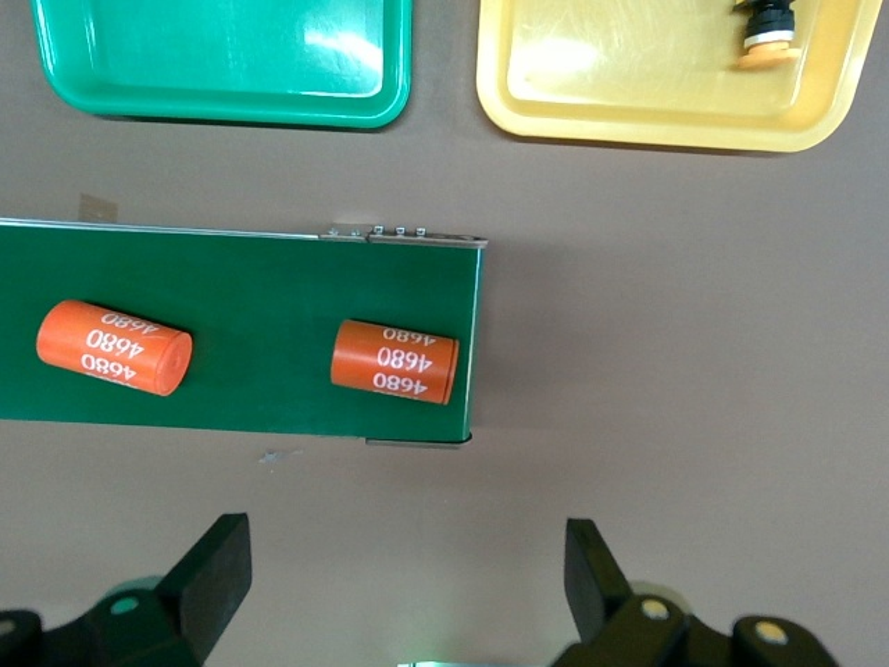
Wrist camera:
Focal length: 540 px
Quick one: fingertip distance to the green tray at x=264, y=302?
About 25.9 cm.
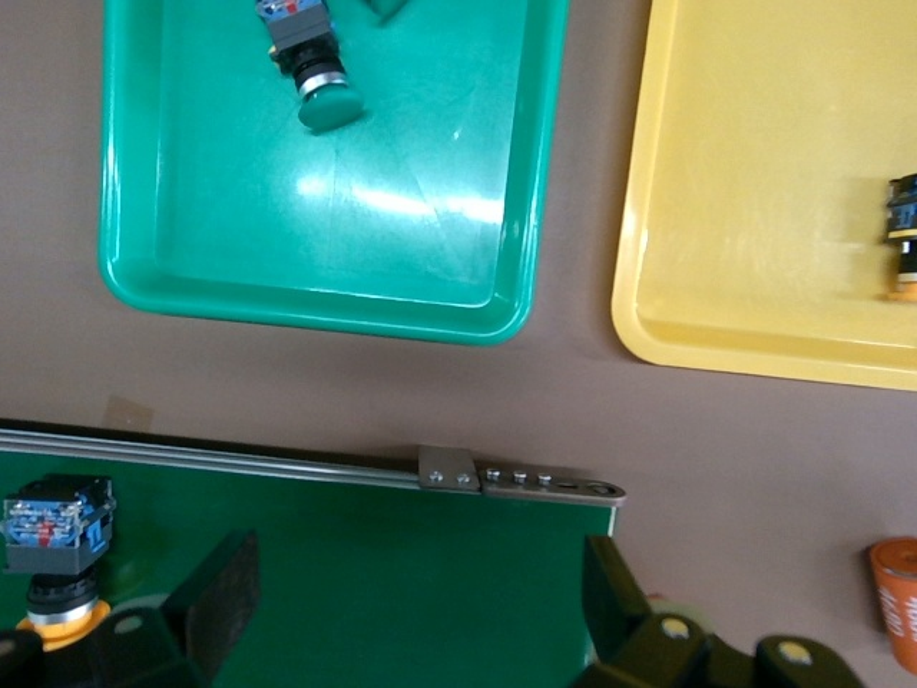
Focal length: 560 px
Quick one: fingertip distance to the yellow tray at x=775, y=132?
About 33.6 cm.
